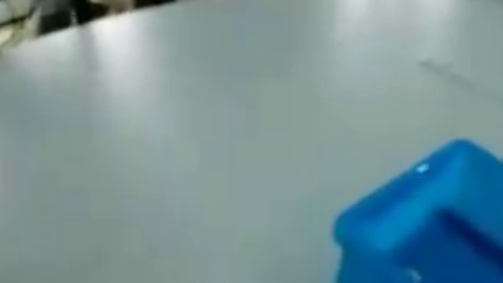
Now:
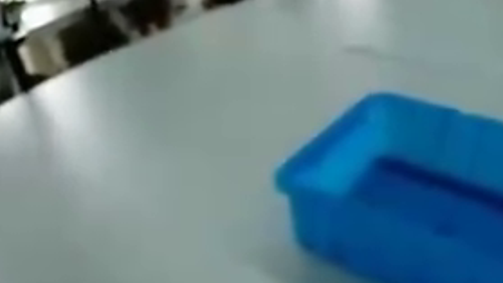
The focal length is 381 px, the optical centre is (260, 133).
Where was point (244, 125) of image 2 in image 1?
[304, 126]
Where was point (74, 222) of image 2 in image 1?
[97, 192]
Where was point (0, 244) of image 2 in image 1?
[13, 195]
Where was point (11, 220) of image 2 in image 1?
[31, 170]
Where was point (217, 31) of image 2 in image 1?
[292, 7]
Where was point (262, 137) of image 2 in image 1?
[321, 147]
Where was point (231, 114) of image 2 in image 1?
[293, 109]
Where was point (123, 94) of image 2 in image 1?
[181, 54]
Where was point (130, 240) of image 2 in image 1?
[153, 232]
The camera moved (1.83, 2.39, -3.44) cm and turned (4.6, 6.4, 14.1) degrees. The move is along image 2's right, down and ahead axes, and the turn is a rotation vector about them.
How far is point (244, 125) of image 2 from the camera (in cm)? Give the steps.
Same point in image 1: (304, 126)
Lens distortion: small
Without the rotation = (304, 126) rotated by (-4.6, -6.4, -14.1) degrees = (262, 151)
Parallax in y = 151 − 125 = 26 px
Pixels from centre = 151 − 133 = 18 px
Depth = (focal length × move down − pixels from centre × move ahead) / parallax = (381 × 2.39 − 18 × (-3.44)) / 26 = (910.59 − (-61.92)) / 26 = 972.51 / 26 = 37.4 cm
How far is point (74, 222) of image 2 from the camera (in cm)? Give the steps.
Same point in image 1: (97, 192)
Lens distortion: too large to triangulate
Depth by eye ≈ 27.9 cm
